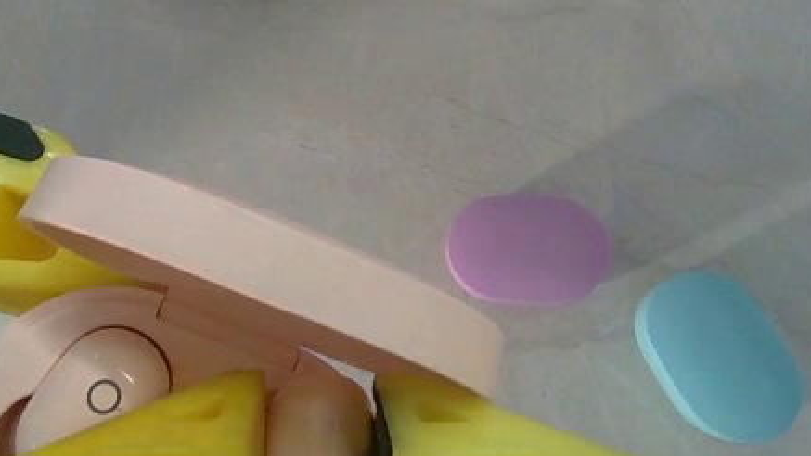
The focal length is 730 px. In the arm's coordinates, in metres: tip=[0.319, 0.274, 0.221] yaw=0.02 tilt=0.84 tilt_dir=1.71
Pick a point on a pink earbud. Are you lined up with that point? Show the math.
Pink earbud: at (114, 373)
Where the gripper would land, going straight down: (320, 410)
Error right in the image ≈ -0.025 m
Error up in the image ≈ 0.004 m
Image right, in the arm's axes = (cos(yaw), sin(yaw)) = (cos(0.02), sin(0.02)) = (1.000, 0.020)
Image up, in the arm's axes = (-sin(yaw), cos(yaw)) = (-0.020, 1.000)
Move = error right · image right + error up · image up = -0.025 · (1.000, 0.020) + 0.004 · (-0.020, 1.000) = (-0.025, 0.004) m
New position = tip + move = (0.319, 0.274) + (-0.025, 0.004) = (0.294, 0.278) m
Distance to move = √((-0.025)² + 0.004²) = 0.025 m
Lined up (within 0.02 m)? 0.025 ≥ 0.02, so no
